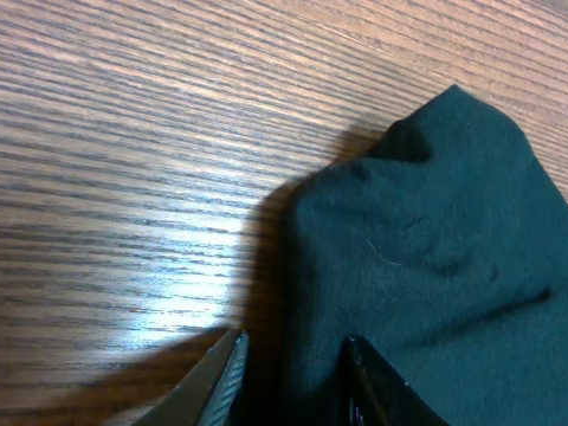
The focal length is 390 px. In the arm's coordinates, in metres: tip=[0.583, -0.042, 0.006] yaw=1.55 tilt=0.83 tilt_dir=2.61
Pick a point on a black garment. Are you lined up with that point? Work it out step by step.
Black garment: at (451, 265)
Spot straight below the gripper: (282, 347)
Error right in the picture ≈ 0.065 m
Error up in the picture ≈ 0.025 m
Picture right, in the arm's axes = (cos(yaw), sin(yaw)) = (cos(1.55), sin(1.55)) = (0.021, 1.000)
Picture up, in the arm's axes = (-sin(yaw), cos(yaw)) = (-1.000, 0.021)
Move = error right × picture right + error up × picture up = 0.065 × (0.021, 1.000) + 0.025 × (-1.000, 0.021) = (-0.024, 0.066) m
New position = tip + move = (0.583, -0.042) + (-0.024, 0.066) = (0.559, 0.024) m
Length of the move = √((-0.024)² + 0.066²) = 0.070 m
Lined up (within 0.02 m)? 0.070 ≥ 0.02, so no
